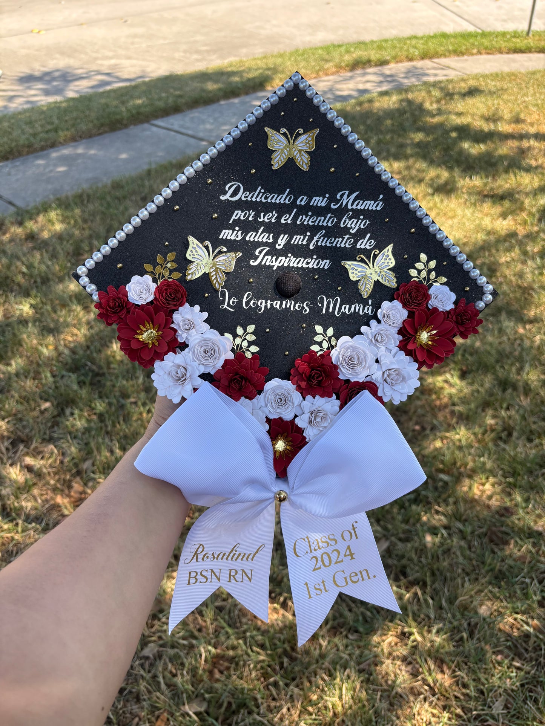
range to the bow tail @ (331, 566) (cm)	55
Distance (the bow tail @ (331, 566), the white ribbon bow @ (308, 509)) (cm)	6
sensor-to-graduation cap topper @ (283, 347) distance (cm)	56
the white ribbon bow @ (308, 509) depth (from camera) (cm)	53
